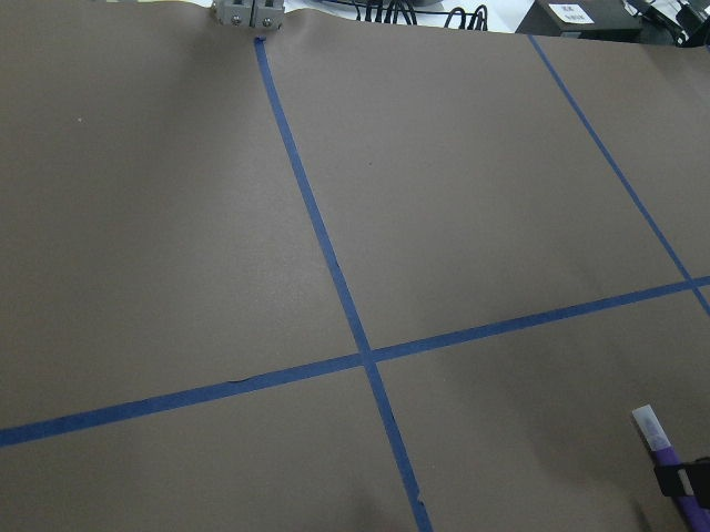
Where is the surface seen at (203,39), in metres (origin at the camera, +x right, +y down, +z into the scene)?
(-0.150, -0.227, 0.510)

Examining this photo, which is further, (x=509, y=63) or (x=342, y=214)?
(x=509, y=63)

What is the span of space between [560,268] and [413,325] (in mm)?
182

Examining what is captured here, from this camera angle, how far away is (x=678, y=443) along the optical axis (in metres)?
0.444

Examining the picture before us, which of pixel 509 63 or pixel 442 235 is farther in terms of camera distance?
pixel 509 63

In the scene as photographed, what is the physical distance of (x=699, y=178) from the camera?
66.5cm

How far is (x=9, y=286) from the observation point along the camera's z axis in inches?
13.36

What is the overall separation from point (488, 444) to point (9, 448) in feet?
1.037

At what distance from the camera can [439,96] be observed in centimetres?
58.1

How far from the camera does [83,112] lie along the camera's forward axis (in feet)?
1.395

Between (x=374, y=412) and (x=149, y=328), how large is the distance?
0.169 metres

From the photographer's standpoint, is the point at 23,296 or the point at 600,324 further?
the point at 600,324

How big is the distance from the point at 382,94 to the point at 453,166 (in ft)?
0.364

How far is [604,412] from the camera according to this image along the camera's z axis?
0.437 meters

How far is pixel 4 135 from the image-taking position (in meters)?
0.392

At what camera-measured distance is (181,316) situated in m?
0.366

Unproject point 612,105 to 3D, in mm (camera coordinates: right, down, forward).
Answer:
(345, -218, 688)

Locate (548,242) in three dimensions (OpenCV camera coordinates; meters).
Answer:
(0.195, -0.026, 0.520)

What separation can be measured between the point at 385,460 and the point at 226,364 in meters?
0.129

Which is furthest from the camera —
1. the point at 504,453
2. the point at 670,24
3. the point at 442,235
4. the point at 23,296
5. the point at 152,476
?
the point at 670,24

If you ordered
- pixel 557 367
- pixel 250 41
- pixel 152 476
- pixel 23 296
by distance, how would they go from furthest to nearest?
pixel 250 41, pixel 557 367, pixel 23 296, pixel 152 476

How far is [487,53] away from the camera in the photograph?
656mm

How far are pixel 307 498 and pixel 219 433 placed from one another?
71 mm
